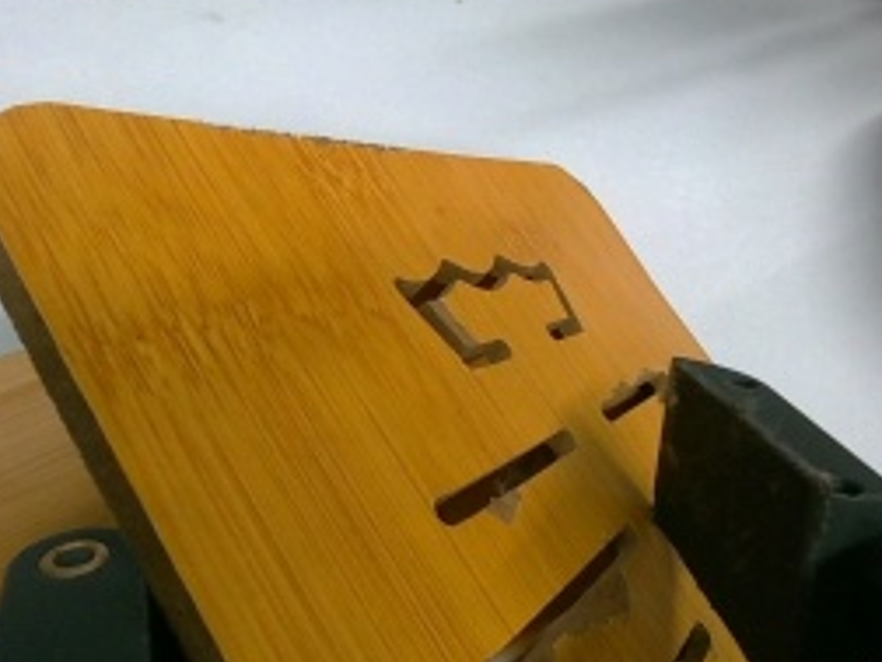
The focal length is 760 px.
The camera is 0.127 m above the table.
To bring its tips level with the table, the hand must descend 0.030 m.
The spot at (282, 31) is 0.000 m above the table.
